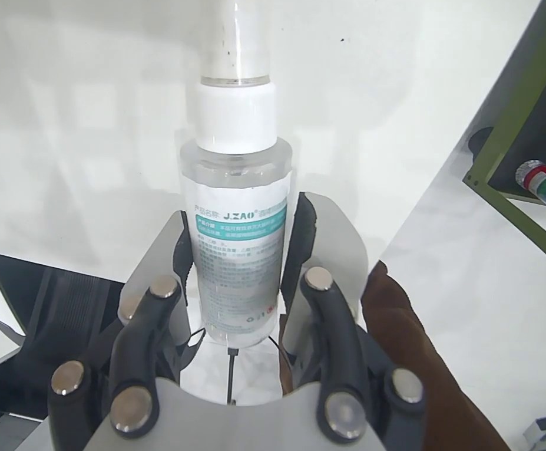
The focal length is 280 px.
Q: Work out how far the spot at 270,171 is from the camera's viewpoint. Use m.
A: 0.085
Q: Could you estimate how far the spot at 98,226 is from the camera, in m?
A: 0.140
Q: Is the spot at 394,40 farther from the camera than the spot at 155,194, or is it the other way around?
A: spot at 155,194
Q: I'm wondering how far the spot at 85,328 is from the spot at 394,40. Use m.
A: 0.724
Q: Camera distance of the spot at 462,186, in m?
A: 0.815
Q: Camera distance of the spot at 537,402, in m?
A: 1.624
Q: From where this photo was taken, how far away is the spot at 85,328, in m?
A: 0.577
